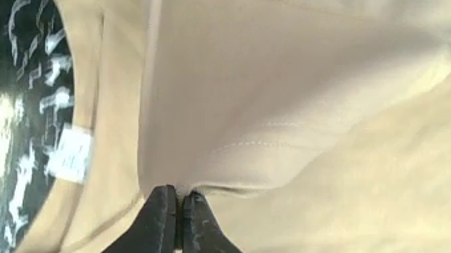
Input: Determine whether the small white label is narrower than 4 cm. Yes or no?
Output: yes
Input: What would the small white label measure tip to tip?
Output: 3.4 cm
Input: I want to know how far the small white label is from the camera.
Output: 32.7 cm
